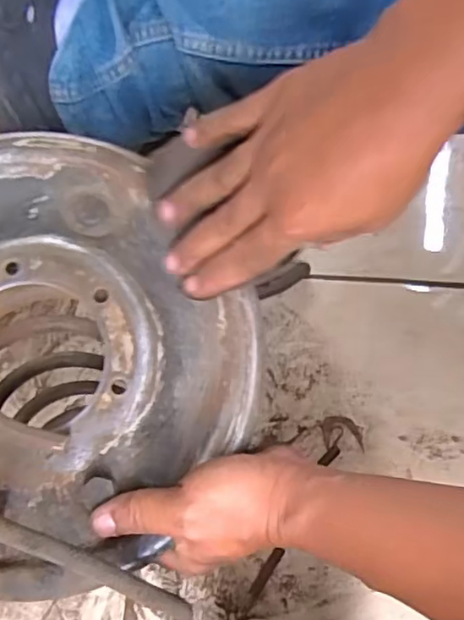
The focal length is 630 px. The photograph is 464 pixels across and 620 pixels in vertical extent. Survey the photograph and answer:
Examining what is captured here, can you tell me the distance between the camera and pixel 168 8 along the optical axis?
1.692 feet

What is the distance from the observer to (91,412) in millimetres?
361

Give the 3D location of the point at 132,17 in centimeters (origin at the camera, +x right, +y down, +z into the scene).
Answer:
(-7.5, -21.2, 54.3)

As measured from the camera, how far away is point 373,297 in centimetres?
69.6

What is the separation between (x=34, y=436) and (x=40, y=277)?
0.100 m

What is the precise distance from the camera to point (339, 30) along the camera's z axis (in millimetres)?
476

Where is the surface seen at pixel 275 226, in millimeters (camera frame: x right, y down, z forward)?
(22, -38, 334)

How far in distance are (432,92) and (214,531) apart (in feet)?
0.736

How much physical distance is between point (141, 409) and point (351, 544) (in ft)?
0.481

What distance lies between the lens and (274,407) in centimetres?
65.3

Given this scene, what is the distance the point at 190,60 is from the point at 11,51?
14.7cm

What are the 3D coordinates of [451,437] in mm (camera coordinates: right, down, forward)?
(225, 134, 623)

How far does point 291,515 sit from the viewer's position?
30.8 centimetres

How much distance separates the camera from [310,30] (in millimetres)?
487

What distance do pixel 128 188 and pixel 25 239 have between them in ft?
0.229

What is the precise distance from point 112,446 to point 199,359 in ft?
0.246

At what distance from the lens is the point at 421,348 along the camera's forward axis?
67.0 centimetres

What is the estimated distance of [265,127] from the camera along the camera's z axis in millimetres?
341
